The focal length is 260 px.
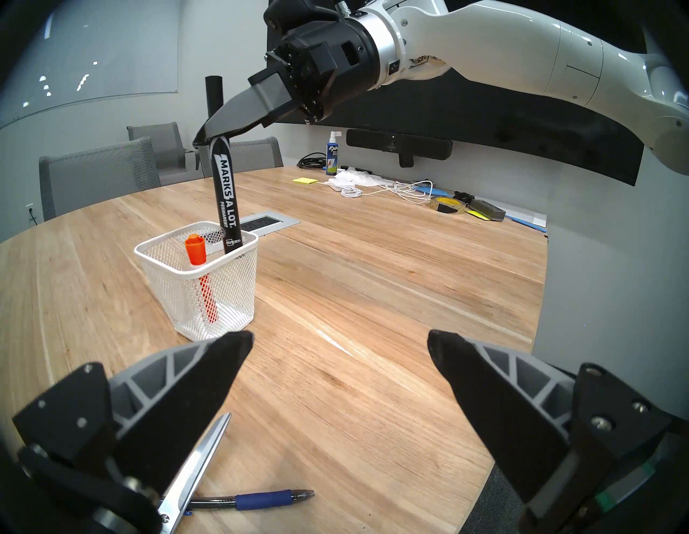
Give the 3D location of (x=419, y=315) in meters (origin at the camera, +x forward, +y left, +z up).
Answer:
(0.355, -0.105, -0.069)

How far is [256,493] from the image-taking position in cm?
15.5

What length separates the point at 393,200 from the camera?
0.871 m

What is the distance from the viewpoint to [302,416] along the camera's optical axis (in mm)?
220

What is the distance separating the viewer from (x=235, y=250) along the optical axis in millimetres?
243

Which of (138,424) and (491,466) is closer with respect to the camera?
(138,424)

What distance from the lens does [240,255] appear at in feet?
0.822

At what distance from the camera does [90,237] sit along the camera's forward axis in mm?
483

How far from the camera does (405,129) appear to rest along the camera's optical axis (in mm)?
1004

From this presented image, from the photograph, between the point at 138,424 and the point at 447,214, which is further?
the point at 447,214

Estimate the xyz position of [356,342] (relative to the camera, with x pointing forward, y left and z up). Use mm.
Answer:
(302, -16, -91)

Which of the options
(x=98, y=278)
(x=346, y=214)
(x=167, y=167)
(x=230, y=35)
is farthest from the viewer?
(x=167, y=167)

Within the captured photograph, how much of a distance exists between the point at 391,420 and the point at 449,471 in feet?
0.207

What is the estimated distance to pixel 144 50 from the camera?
65.24 inches

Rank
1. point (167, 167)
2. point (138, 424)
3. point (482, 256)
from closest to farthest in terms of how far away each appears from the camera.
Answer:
point (138, 424)
point (482, 256)
point (167, 167)

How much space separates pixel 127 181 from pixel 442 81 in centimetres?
121.5

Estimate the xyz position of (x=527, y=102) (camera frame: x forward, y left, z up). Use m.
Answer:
(0.726, -0.595, 0.525)

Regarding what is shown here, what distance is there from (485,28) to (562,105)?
0.789 metres

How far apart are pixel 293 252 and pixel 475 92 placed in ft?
2.793

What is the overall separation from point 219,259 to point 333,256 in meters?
0.276

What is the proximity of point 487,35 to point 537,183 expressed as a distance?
0.932 meters

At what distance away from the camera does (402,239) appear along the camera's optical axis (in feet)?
1.916

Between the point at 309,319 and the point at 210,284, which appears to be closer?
the point at 210,284
